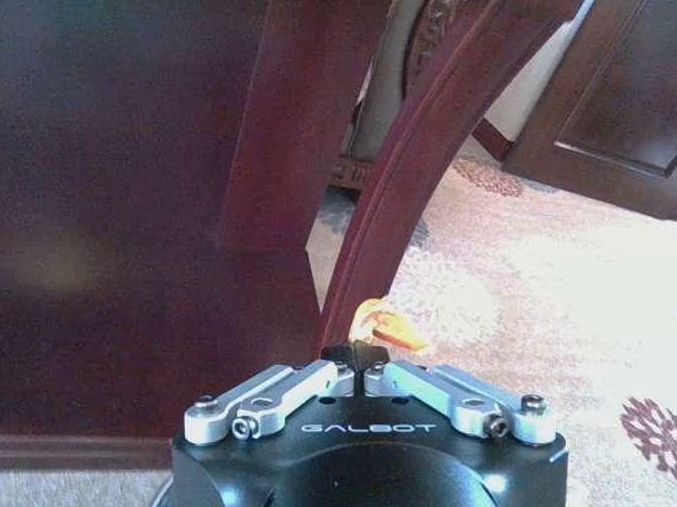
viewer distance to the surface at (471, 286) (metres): 1.259
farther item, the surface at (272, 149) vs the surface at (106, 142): surface at (272, 149)
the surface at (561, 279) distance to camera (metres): 1.435
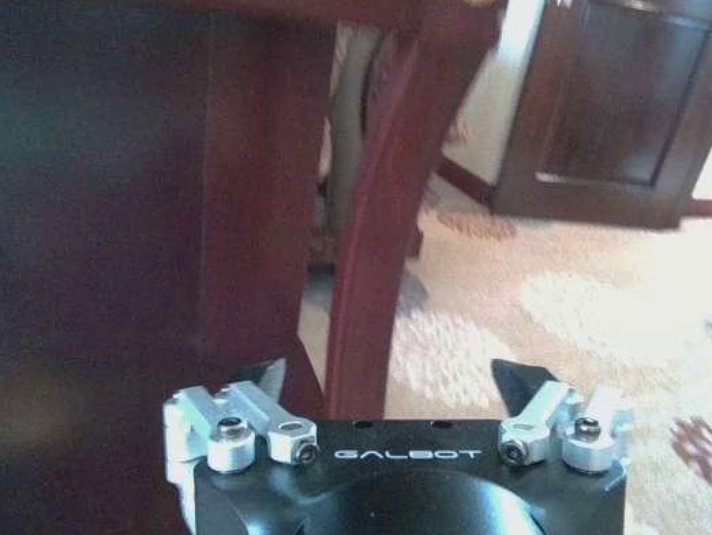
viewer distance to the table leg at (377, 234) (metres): 0.528
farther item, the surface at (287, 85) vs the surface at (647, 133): surface at (647, 133)
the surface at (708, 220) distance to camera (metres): 2.457
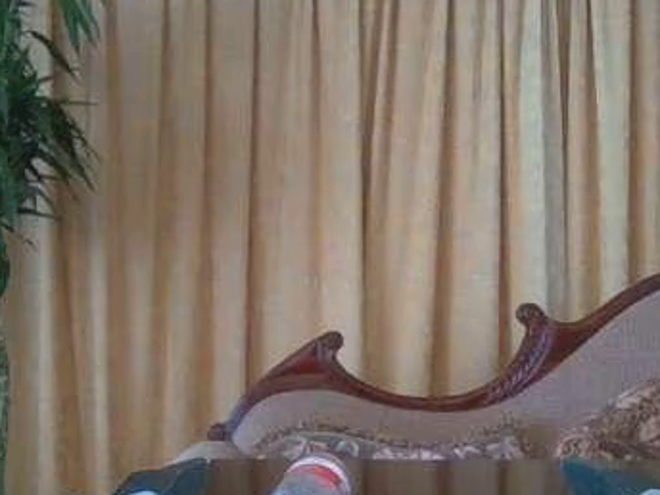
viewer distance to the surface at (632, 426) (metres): 1.794
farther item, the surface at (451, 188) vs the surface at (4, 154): surface at (451, 188)
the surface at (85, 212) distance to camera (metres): 2.688
